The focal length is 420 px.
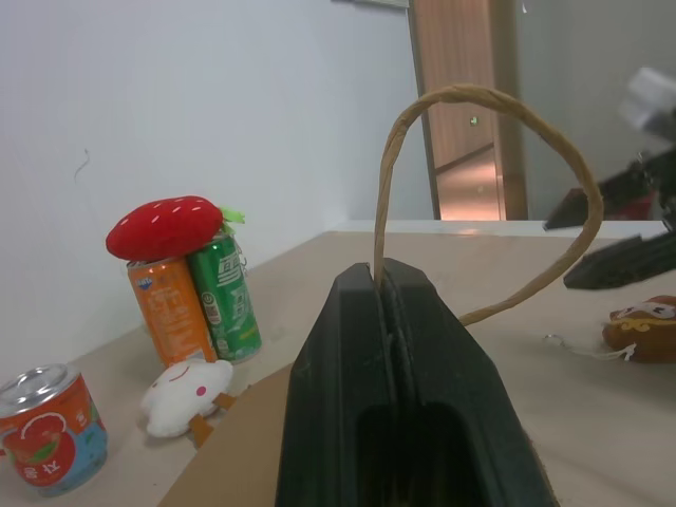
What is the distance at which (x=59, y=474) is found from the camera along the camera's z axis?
12.71 inches

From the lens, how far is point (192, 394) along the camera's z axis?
36.6cm

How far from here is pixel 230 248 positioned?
1.483 feet

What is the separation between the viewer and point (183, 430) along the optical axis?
1.168ft

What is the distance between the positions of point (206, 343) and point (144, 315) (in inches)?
2.69

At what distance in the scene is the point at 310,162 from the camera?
0.878m

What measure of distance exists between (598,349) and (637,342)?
0.037m

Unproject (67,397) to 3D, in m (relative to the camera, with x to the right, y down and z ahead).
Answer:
(-0.217, 0.115, 0.329)

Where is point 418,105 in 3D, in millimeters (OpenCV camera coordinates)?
(19, -35, 98)

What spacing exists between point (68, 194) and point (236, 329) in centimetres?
31.0

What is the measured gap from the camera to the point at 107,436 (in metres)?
0.361

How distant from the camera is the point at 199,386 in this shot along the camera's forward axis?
37.2cm

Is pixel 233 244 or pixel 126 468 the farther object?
pixel 233 244

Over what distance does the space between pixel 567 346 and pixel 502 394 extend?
0.372 metres

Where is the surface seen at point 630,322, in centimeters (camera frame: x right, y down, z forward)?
(23.8, 5.7, 33.7)

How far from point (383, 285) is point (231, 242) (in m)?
0.395

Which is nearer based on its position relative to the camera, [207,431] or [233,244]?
[207,431]

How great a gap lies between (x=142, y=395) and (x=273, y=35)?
0.683m

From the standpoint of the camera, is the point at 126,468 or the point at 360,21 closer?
the point at 126,468

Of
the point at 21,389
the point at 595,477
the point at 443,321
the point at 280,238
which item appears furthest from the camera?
the point at 280,238

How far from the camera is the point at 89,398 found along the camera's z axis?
351 mm

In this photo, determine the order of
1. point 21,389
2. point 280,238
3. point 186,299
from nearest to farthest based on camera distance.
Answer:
1. point 21,389
2. point 186,299
3. point 280,238

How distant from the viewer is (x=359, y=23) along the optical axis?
38.67 inches
